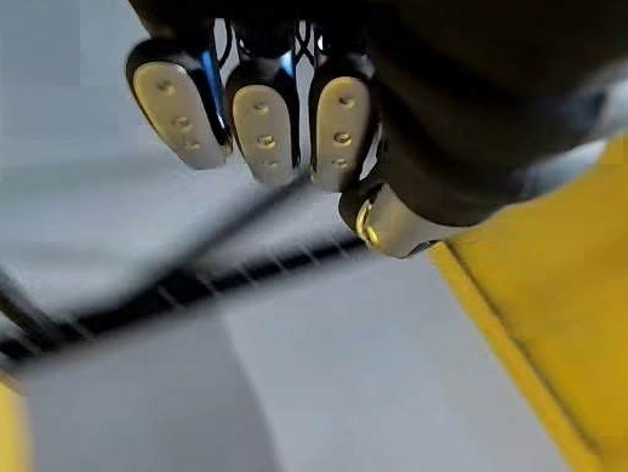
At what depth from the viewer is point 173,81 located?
0.086m

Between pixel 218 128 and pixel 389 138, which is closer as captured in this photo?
pixel 389 138

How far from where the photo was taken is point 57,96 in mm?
257

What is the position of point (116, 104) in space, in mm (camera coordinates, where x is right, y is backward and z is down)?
(-146, -280, -98)

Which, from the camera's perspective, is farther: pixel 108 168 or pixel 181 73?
pixel 108 168

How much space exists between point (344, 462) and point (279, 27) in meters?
0.812

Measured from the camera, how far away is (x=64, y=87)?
254 mm

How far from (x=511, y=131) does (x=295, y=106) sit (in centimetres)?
6.5

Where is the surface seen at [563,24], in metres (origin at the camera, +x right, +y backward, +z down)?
(0.030, -0.043, -0.025)

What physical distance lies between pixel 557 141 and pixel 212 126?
82 mm

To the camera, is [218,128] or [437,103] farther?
[218,128]

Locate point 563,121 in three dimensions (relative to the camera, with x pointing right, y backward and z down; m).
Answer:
(0.037, -0.054, -0.017)

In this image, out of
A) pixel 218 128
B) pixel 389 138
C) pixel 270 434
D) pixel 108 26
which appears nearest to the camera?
pixel 389 138

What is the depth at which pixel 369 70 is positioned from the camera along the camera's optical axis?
0.085 m

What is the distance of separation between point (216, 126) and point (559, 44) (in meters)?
0.082

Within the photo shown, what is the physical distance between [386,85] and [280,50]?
0.040 m

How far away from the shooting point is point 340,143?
0.104 m

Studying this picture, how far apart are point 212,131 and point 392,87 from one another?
2.22 inches

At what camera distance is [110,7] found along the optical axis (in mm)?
226

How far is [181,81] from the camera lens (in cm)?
8.7

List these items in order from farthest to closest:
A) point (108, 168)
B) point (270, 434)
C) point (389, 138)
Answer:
1. point (270, 434)
2. point (108, 168)
3. point (389, 138)

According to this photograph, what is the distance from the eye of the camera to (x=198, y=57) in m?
0.086

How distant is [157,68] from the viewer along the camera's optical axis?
8.3cm
